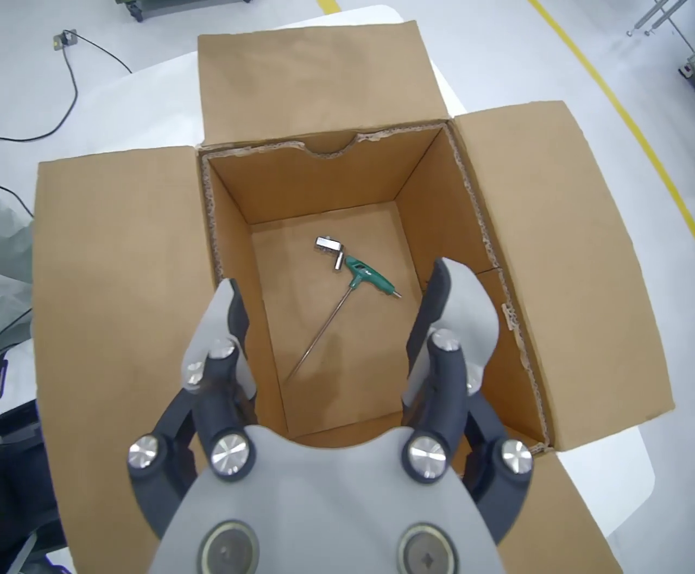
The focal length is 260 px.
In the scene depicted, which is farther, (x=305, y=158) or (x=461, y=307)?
(x=305, y=158)

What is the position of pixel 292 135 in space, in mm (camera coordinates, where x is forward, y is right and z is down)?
(223, -41, -123)

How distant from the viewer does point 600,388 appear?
19.5cm

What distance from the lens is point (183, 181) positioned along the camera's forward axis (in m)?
0.203

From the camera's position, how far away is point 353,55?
239 mm

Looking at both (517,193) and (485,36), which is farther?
(485,36)

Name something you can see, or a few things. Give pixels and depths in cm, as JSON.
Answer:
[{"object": "green T-handled hex key", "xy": [367, 275], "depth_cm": 34.8}]

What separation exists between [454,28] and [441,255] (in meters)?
1.676

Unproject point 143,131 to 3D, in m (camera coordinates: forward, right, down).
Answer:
(0.372, -0.296, -0.218)

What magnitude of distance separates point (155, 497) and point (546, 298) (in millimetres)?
266

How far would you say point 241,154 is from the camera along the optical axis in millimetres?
219

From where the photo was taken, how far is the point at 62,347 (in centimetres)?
15.8

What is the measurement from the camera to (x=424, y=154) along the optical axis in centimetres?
27.7

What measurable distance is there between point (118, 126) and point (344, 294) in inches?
16.68

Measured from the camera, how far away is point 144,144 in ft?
1.208

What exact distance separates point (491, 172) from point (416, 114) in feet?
0.287

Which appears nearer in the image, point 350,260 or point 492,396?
point 492,396

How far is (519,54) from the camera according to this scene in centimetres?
128.9
